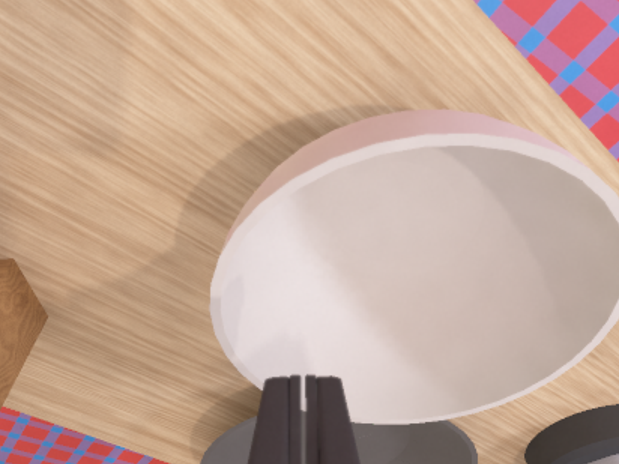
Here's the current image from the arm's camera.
how far away is the bowl at (x=424, y=266) from the camera in this shot
I need it in centimetres.
19.4 centimeters

Between the surface at (x=483, y=36) and the bowl at (x=424, y=266), how far is it? I need it in centimetres.
8.9 centimeters

dist the surface at (x=289, y=334) to the surface at (x=534, y=54)? I need it in centimetres.
12.3 centimeters

